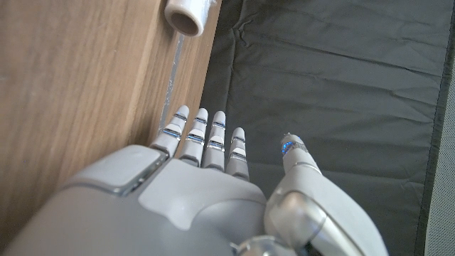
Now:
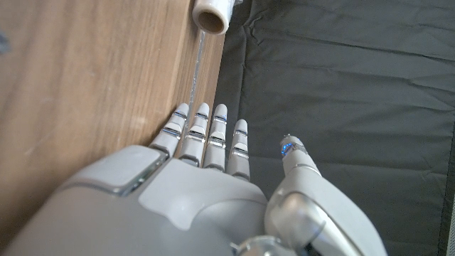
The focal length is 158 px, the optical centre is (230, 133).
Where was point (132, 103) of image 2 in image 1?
[73, 109]
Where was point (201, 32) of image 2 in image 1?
[178, 33]
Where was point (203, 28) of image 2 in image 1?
[178, 29]
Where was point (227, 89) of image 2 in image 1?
[214, 92]
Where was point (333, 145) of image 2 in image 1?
[318, 152]
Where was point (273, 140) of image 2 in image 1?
[258, 145]
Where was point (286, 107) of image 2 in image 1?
[272, 112]
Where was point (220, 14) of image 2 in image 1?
[193, 16]
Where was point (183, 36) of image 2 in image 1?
[151, 37]
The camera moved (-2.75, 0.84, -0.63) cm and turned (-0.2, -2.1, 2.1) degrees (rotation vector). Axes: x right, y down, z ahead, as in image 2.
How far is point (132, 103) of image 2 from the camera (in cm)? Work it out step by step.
Same point in image 1: (73, 109)
Lens distortion: small
With the camera's turn undone = (73, 109) rotated by (0.2, 2.1, -2.1) degrees = (83, 115)
Disparity in x = 83 - 132 = -49 px
Pixels from centre = 83 - 230 = -147 px
Depth = (focal length * move right - pixels from centre * move ahead) / disparity = (158 * (-2.75) - (-147) * (-0.63)) / (-49) = (-434.5 - 92.61) / (-49) = -527.11 / (-49) = 10.8 cm
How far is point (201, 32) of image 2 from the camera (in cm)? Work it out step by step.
Same point in image 1: (178, 33)
Lens distortion: small, but non-square pixels can throw off triangulation
Estimated depth ≈ 24.6 cm
